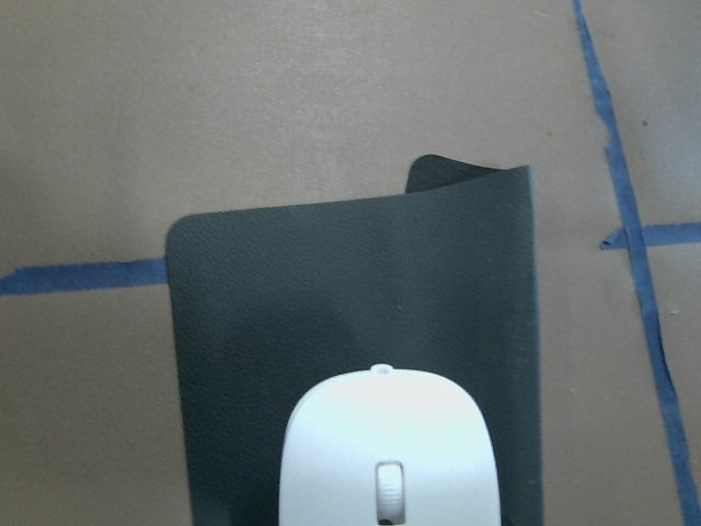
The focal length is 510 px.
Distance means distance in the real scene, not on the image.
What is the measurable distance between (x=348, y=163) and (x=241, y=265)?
6.3 cm

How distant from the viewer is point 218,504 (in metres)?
0.174

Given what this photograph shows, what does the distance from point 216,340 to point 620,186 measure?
0.644 ft

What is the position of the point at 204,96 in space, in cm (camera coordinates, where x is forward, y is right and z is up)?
(20.7, -6.0, 6.9)

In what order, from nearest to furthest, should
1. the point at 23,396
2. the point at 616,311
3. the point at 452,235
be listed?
the point at 23,396 → the point at 452,235 → the point at 616,311

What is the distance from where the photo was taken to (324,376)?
0.611ft

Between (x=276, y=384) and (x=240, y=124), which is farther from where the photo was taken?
(x=240, y=124)

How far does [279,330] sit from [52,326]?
0.079 m

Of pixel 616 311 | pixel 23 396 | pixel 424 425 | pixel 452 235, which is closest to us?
pixel 424 425

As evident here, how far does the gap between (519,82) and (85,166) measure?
0.193 meters

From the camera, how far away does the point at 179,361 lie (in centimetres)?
18.1

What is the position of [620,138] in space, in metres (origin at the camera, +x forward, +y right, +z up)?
(0.248, 0.131, 0.062)

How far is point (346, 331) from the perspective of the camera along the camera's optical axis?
0.627ft

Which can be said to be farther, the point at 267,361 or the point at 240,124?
the point at 240,124

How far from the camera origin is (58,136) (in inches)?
7.54

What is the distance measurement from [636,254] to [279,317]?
167 mm

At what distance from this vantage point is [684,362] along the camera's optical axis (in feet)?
0.749

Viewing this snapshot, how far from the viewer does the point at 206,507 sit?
174 mm

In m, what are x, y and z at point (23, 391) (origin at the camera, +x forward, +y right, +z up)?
(0.171, -0.110, -0.042)

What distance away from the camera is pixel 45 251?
0.182 m

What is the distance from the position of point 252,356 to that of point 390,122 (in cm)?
11.6

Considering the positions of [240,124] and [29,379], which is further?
[240,124]

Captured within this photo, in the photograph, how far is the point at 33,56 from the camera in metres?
0.196
